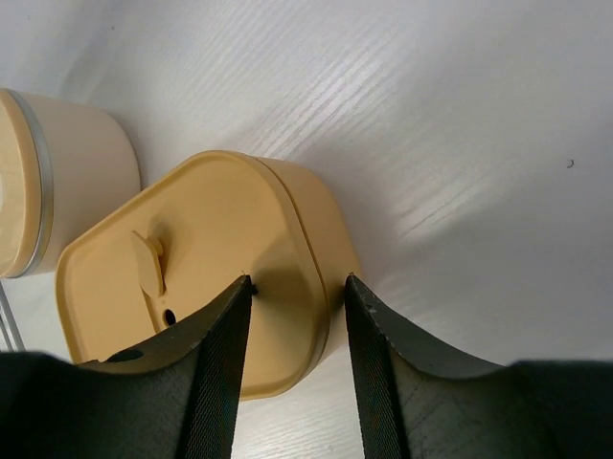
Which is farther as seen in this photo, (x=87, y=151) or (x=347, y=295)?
(x=87, y=151)

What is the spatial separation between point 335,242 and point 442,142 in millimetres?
59

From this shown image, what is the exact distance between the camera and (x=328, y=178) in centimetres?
17.9

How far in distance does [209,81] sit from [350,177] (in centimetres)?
10.4

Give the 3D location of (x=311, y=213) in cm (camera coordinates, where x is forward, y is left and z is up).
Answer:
(15.0, -0.2, 0.8)

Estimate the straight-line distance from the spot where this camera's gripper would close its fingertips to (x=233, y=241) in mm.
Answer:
30

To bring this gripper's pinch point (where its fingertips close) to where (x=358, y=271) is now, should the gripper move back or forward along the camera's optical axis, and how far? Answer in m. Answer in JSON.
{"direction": "forward", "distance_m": 0.023}

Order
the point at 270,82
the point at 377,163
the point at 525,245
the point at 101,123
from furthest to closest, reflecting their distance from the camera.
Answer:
the point at 101,123 → the point at 270,82 → the point at 377,163 → the point at 525,245

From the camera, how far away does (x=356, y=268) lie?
170 millimetres

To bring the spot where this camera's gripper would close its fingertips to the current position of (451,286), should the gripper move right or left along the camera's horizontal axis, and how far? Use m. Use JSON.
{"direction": "right", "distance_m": 0.064}

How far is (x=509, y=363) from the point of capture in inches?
5.74

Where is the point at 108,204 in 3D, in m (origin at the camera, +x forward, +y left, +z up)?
(0.233, 0.124, 0.018)

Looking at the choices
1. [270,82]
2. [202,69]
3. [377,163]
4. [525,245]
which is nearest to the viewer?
[525,245]

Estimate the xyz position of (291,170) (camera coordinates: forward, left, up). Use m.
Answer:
(0.158, 0.006, 0.026)

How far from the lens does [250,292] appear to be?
0.481ft

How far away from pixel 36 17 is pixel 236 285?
31.9 centimetres

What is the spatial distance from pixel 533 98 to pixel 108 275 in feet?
0.69

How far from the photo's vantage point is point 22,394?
3.5 cm

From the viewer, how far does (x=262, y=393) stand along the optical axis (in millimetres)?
152

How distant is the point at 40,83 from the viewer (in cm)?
30.8

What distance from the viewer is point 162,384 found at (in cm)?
5.9

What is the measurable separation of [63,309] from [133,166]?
0.324 ft

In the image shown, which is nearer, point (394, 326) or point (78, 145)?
point (394, 326)

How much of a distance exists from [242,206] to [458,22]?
4.32 inches

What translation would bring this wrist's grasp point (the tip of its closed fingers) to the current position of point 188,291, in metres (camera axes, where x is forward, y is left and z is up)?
(0.018, 0.049, -0.006)

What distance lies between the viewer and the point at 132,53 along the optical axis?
0.801 feet

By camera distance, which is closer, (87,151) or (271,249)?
(271,249)
